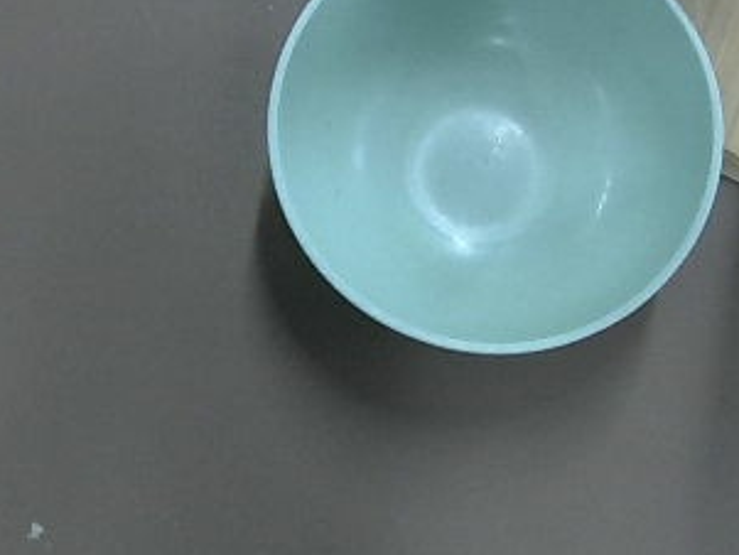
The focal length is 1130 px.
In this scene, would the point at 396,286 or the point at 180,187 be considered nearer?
the point at 396,286

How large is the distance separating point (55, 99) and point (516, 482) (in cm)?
20.3

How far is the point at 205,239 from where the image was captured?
0.386 metres

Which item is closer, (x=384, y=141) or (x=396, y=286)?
(x=396, y=286)

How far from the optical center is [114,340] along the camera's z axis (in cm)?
38.4

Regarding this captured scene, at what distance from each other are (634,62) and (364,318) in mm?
121

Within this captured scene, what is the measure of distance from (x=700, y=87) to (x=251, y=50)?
154mm

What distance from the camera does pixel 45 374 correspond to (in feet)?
1.257

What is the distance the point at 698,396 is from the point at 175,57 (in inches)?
8.33

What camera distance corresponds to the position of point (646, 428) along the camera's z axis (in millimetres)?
374

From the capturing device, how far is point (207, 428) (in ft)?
1.244

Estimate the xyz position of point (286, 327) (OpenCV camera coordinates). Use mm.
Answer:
(-28, 17, 382)

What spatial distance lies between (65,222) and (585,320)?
17.9 centimetres

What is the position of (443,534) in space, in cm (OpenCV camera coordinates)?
(2.4, 8.3, 37.3)

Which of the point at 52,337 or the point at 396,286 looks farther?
the point at 52,337

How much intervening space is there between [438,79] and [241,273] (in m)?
0.093

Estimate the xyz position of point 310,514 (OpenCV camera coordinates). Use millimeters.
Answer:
(-19, 77, 375)

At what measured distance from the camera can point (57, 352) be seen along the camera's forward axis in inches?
15.11

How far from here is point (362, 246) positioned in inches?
13.93

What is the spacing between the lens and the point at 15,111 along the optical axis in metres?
0.394

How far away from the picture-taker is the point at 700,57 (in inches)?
12.98
